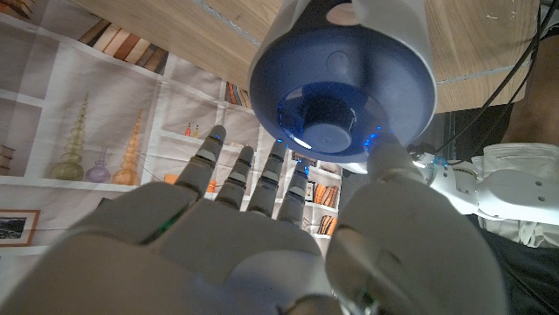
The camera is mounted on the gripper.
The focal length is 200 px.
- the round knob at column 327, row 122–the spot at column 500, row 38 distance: 51.9 cm
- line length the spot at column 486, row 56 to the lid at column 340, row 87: 54.3 cm
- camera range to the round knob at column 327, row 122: 12.8 cm
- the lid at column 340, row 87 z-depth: 12.6 cm
